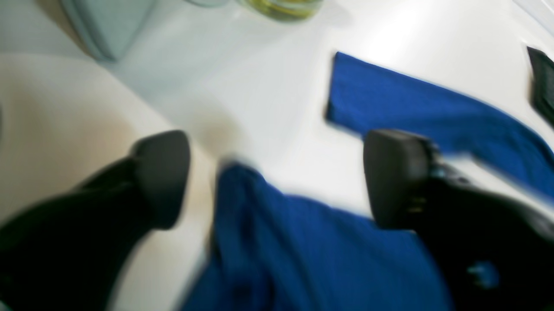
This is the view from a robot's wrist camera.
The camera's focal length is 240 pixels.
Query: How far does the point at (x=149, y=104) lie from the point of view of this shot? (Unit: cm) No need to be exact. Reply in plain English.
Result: Around 19 centimeters.
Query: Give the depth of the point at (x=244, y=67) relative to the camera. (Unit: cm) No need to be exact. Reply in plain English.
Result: Looks like 22 centimeters.
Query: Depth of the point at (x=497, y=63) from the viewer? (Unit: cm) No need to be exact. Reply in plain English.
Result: Roughly 29 centimeters.
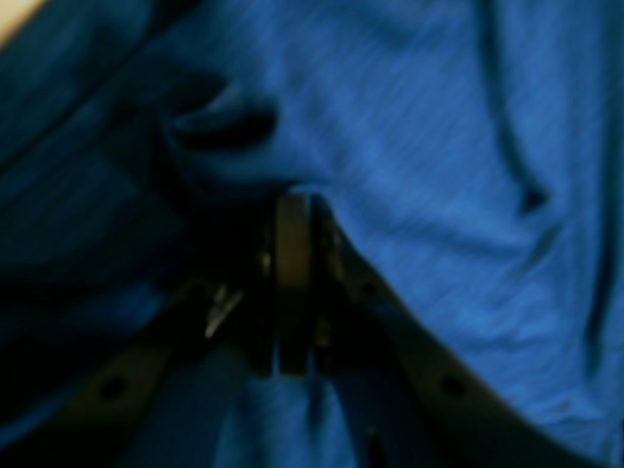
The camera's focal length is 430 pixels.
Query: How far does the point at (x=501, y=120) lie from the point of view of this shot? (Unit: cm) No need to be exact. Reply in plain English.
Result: Around 20 centimeters.
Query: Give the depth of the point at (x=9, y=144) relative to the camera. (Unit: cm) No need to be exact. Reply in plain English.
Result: Looks like 9 centimeters.
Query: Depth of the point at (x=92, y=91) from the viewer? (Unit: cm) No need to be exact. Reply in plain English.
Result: Roughly 10 centimeters.
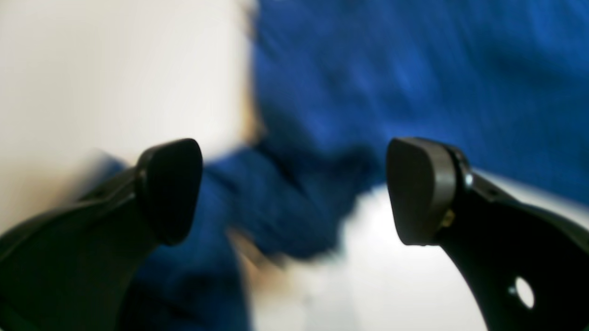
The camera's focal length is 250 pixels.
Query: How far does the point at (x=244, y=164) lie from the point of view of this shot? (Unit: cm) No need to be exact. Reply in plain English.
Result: Around 18 centimeters.
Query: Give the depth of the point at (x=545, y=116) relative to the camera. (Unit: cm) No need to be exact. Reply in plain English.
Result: Looks like 18 centimeters.
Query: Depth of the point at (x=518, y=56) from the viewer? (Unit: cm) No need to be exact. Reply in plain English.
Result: Roughly 18 centimeters.
